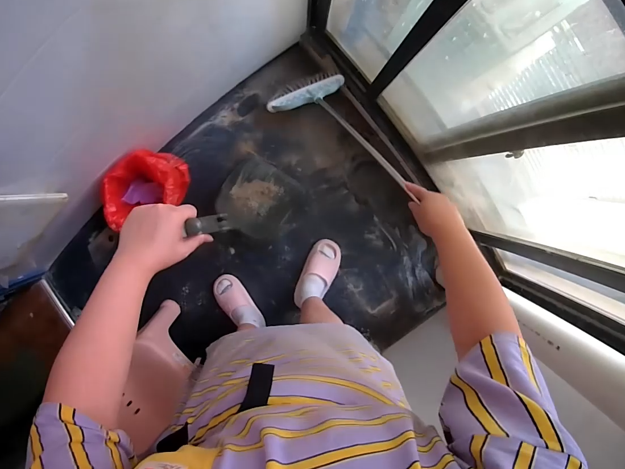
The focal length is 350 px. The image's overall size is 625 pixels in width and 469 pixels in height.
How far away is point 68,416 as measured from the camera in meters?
0.238

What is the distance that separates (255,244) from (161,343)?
0.517m

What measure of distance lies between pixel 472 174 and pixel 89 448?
113.2 cm

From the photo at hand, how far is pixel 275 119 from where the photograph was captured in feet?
4.171

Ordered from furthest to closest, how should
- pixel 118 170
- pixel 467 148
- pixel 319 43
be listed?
pixel 319 43 > pixel 118 170 > pixel 467 148

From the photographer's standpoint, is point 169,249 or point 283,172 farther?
point 283,172

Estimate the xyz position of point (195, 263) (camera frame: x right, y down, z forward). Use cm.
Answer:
(-48.1, 11.9, 139.0)

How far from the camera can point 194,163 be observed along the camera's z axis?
4.407ft

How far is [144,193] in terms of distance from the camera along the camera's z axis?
1176mm

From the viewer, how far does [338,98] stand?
121.3cm

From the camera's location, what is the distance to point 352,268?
1.371 meters

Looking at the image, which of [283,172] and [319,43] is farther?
[283,172]

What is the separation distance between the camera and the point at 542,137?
492 mm

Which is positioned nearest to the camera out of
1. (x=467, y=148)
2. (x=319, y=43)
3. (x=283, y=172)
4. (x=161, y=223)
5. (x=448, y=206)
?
(x=161, y=223)

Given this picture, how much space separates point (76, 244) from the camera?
1293 mm

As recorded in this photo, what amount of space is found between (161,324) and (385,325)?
883 mm

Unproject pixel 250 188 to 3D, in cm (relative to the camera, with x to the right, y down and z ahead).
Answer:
(-22.6, -16.8, 127.7)

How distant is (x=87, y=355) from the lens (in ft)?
0.961

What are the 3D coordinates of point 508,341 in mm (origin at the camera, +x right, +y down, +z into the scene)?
(225, 121, 344)

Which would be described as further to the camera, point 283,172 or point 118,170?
point 283,172

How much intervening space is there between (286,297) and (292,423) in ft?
3.494

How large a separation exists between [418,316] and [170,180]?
1.100 m

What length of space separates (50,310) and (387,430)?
1.724 meters
